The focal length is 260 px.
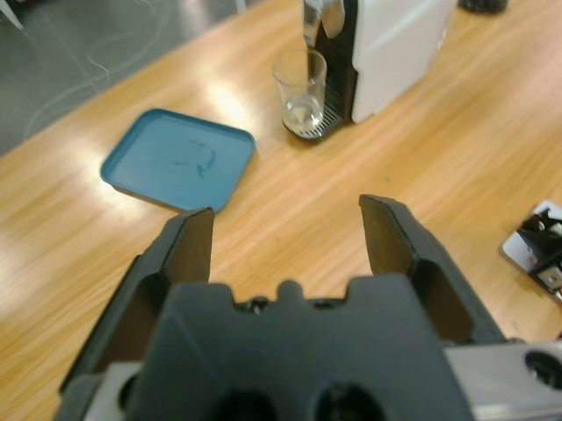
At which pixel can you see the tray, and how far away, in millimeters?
(180,158), 446 millimeters

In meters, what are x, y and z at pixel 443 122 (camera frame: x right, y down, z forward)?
(0.257, -0.173, 0.428)

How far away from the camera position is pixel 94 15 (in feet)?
6.781

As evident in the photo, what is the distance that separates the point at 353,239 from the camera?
36.5 centimetres

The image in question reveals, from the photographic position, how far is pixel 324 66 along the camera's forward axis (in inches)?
13.74

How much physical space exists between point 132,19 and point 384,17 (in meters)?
2.524

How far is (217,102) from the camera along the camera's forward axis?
49.2 cm

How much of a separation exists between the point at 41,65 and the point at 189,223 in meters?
2.801

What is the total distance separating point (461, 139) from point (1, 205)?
0.788m

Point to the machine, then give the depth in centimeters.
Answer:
[395,45], 34.9 centimeters

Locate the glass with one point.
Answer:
(300,88)

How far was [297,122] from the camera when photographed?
401 millimetres

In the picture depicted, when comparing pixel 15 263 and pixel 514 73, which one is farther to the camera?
pixel 514 73

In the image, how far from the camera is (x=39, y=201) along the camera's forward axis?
1.439 feet

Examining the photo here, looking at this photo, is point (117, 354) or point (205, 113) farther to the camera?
point (205, 113)

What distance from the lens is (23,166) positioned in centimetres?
47.4

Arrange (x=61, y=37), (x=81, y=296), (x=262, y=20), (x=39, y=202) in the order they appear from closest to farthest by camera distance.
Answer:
1. (x=81, y=296)
2. (x=39, y=202)
3. (x=262, y=20)
4. (x=61, y=37)

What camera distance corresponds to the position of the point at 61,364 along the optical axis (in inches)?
13.08

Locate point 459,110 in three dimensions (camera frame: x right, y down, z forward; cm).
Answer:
(29.0, -19.5, 43.4)

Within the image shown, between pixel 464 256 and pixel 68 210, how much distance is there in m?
0.603
